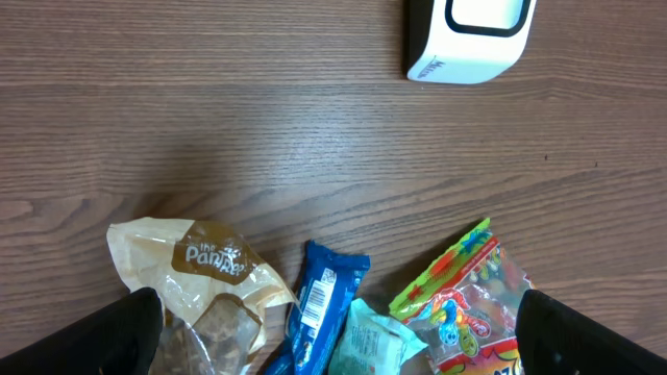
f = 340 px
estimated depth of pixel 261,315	0.29 meters
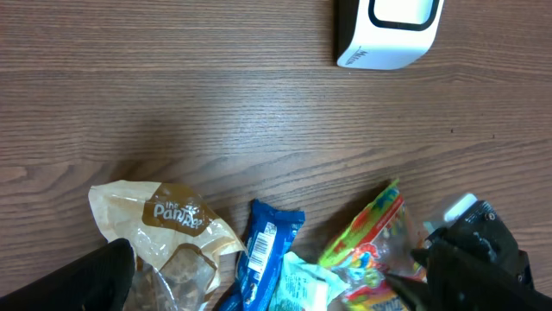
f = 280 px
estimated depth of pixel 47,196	0.27 meters
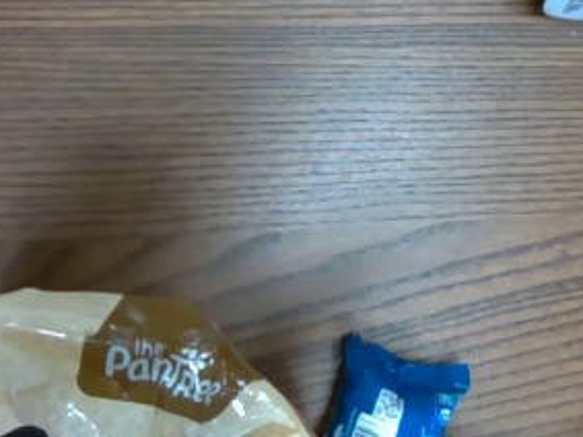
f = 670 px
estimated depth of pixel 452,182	0.31 meters
